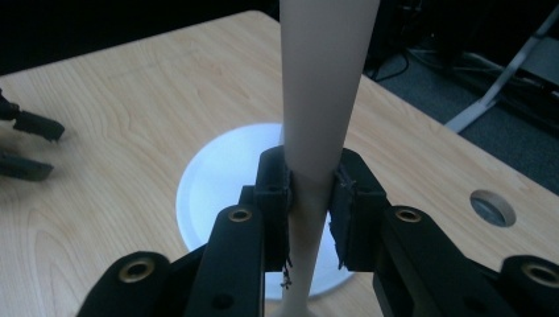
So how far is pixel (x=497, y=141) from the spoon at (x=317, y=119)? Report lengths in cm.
162.1 centimetres
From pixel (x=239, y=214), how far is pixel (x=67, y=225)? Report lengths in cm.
28.1 centimetres
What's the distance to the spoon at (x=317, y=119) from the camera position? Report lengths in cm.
7.2 centimetres
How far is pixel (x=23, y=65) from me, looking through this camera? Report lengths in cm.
107.6 centimetres
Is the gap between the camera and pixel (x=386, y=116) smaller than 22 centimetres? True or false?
false
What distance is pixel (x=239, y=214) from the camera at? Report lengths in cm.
7.2 centimetres
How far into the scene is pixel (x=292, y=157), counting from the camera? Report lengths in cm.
8.4 centimetres
